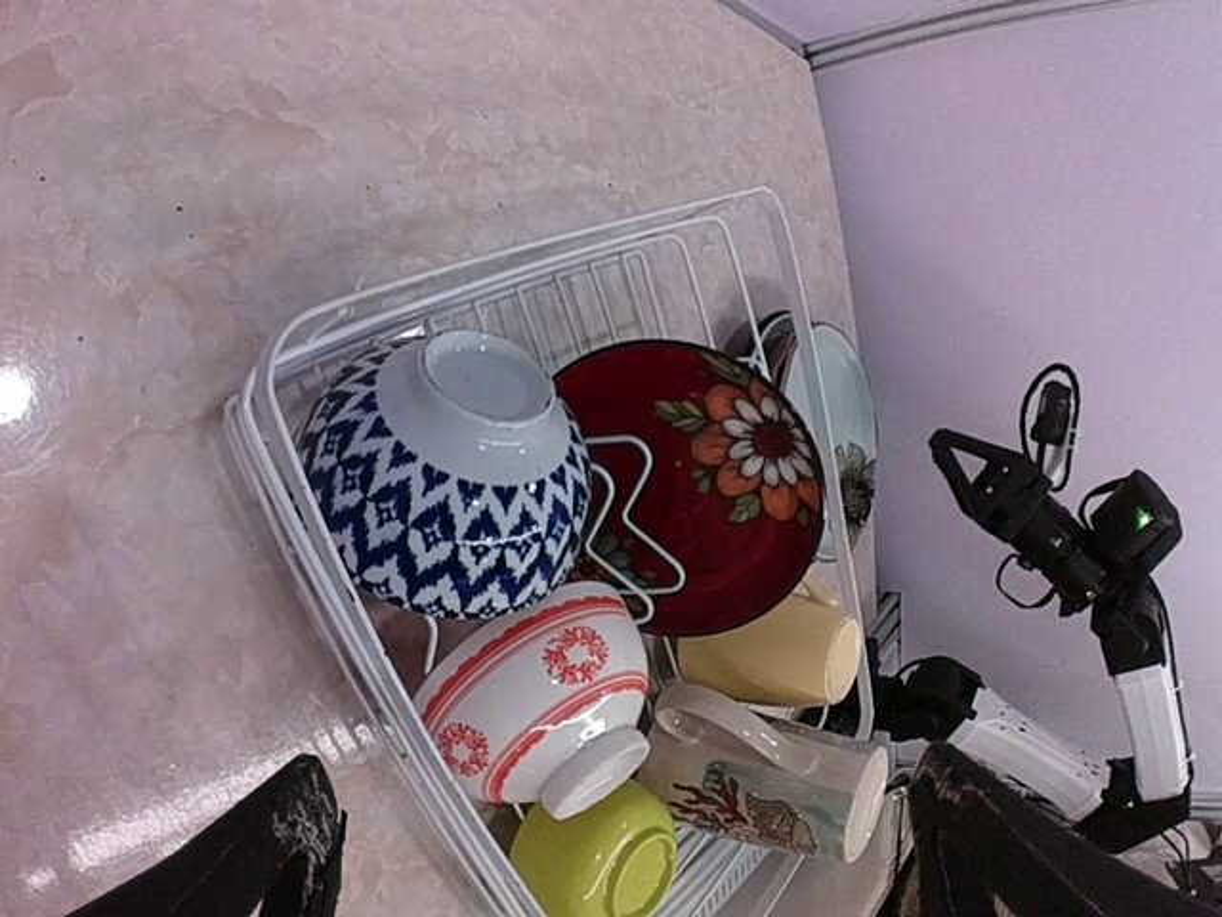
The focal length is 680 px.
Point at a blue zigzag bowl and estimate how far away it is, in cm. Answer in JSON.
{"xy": [443, 453], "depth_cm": 19.6}
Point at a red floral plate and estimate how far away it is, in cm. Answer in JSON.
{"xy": [732, 501], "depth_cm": 31.3}
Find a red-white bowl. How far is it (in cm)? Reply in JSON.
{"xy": [531, 707], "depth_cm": 22.5}
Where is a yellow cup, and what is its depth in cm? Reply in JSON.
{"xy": [795, 658], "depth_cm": 38.3}
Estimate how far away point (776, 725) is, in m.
0.37
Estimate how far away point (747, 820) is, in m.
0.35
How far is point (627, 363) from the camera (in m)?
0.31
